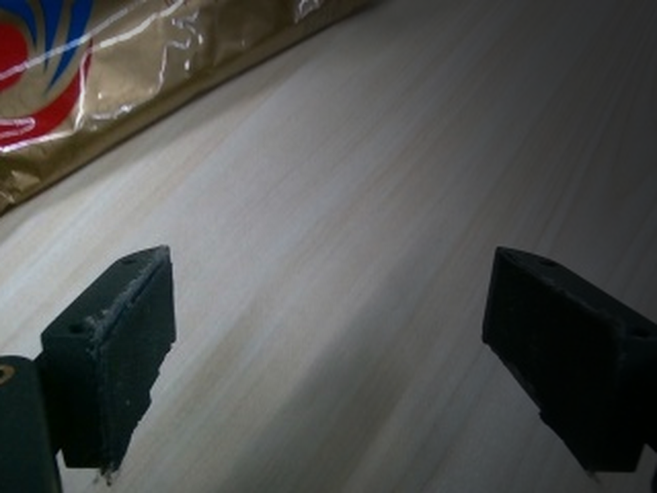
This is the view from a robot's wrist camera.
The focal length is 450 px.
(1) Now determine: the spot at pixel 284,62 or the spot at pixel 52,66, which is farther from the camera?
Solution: the spot at pixel 284,62
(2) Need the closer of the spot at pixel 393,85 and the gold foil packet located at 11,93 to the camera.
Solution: the gold foil packet located at 11,93
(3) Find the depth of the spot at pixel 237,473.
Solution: 11.7 cm
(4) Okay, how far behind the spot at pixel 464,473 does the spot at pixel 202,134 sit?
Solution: 3.1 cm
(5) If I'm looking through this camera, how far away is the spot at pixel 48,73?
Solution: 13.2 cm
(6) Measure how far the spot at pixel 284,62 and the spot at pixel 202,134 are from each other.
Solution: 4.5 cm
